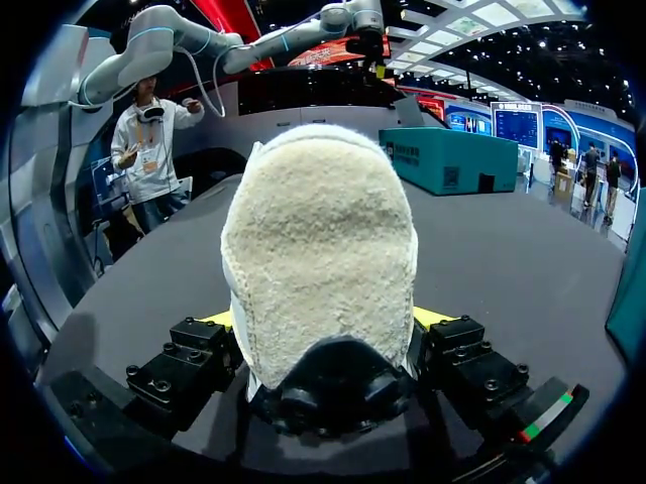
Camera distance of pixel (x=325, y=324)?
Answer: Pixel (x=325, y=324) sits about 5.0 cm away.
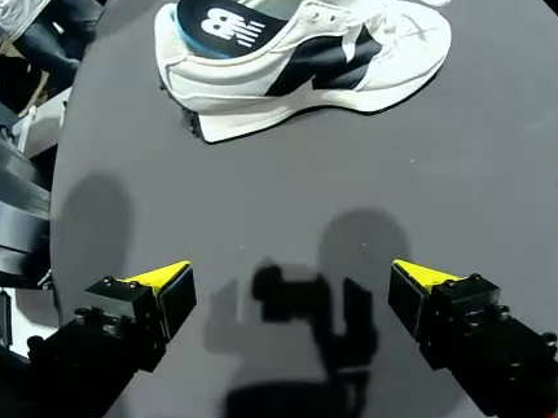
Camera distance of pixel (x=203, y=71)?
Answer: Pixel (x=203, y=71) sits about 17.2 cm away.
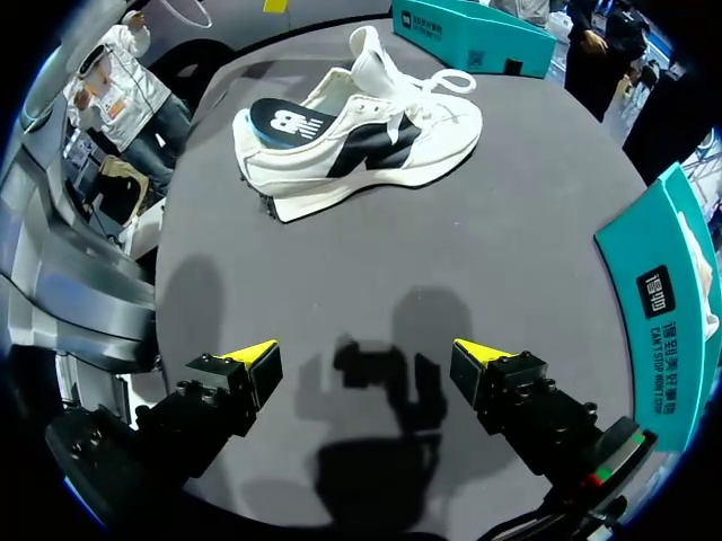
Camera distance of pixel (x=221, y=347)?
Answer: Pixel (x=221, y=347) sits about 21.6 cm away.
